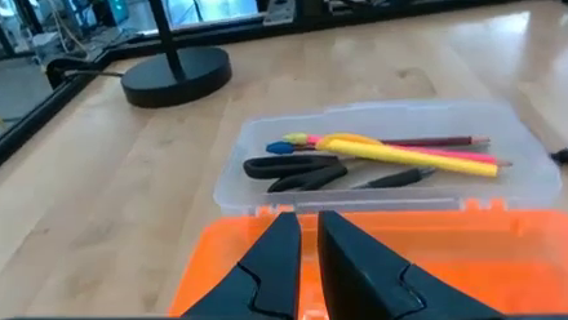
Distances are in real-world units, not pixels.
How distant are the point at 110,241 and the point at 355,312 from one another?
28.8 centimetres

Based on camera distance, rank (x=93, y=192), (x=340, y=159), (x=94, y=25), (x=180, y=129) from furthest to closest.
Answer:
(x=94, y=25) > (x=180, y=129) > (x=93, y=192) > (x=340, y=159)

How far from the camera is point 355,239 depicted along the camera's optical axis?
0.088 meters

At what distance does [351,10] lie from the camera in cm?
67.0

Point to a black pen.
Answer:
[398,178]

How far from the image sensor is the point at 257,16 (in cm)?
74.3

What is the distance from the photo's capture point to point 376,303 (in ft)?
0.217

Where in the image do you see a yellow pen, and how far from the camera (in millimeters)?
[404,152], 326 millimeters

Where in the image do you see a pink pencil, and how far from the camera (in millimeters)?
(473,156), 314 millimeters

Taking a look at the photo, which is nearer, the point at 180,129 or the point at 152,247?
the point at 152,247

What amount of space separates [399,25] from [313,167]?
0.401 metres

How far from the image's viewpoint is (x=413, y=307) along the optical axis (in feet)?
0.201

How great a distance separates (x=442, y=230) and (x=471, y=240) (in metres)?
0.018

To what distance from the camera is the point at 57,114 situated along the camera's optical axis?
56.5cm

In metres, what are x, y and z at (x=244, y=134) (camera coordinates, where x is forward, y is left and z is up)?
(0.379, 0.036, 0.023)

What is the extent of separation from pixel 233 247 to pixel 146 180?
15.8cm

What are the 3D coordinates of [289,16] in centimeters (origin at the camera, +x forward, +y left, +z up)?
(69.7, -0.9, 24.1)

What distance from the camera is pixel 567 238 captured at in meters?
0.227

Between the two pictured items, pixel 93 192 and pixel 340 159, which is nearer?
pixel 340 159

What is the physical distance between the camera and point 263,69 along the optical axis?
0.575 m
